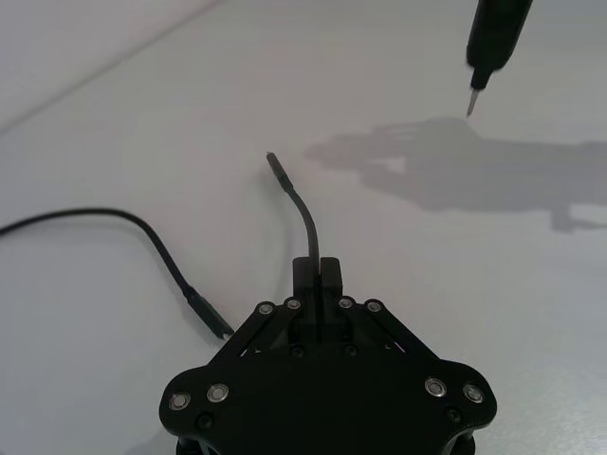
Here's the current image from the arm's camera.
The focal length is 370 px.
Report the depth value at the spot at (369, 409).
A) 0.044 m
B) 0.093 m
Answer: B
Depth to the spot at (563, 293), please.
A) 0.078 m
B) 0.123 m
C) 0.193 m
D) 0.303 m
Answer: C
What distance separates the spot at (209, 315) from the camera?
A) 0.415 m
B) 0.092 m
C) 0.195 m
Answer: C
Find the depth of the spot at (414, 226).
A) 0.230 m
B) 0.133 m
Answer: A
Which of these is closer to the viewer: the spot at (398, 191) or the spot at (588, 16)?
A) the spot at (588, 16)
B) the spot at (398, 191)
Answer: B
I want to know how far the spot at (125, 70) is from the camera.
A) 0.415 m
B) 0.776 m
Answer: A
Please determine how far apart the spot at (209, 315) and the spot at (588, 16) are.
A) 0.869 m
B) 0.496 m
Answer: B
